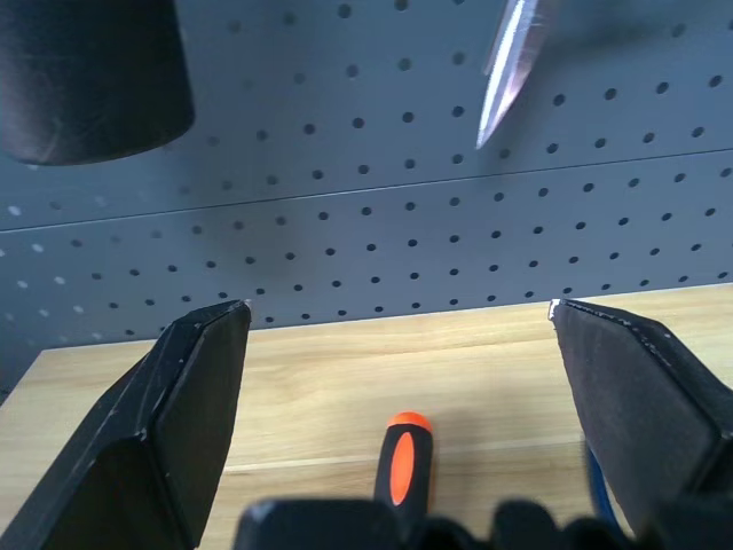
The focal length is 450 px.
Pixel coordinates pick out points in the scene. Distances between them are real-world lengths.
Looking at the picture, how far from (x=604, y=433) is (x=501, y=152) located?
7.47 inches

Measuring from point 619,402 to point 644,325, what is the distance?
0.047 feet

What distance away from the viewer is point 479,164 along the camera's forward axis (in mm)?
248

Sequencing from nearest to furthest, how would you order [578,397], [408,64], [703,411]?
1. [703,411]
2. [578,397]
3. [408,64]

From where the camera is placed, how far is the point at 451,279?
30.2 cm

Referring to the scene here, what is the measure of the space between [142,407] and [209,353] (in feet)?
0.051

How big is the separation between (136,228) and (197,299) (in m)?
0.063

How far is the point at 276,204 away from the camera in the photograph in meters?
0.262

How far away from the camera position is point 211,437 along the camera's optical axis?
7.7 centimetres

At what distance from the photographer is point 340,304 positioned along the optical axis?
0.315m

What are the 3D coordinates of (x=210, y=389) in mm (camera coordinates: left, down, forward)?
(27, 19, 77)

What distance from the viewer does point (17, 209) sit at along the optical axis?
258 mm

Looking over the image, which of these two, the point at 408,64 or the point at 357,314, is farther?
the point at 357,314

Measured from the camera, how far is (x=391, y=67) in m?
0.215

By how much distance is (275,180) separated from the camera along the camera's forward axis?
0.828 ft

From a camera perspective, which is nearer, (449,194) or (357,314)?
(449,194)

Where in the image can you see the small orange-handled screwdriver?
(403,464)

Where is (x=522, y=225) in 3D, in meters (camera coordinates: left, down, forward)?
(-0.095, -0.032, 0.275)
